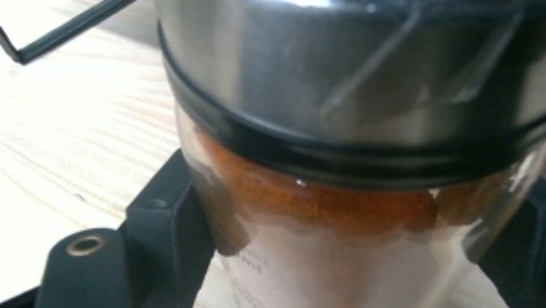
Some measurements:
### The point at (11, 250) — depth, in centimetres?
Somewhere near 21.6 cm.

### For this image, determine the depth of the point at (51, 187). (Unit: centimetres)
It's about 24.1 cm away.

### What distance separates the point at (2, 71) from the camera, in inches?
Somewhere near 12.4 in.

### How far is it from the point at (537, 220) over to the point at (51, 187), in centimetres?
That's roughly 24.8 cm.

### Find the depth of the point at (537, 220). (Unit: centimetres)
Looks like 6.8 cm.

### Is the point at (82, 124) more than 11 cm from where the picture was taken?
yes

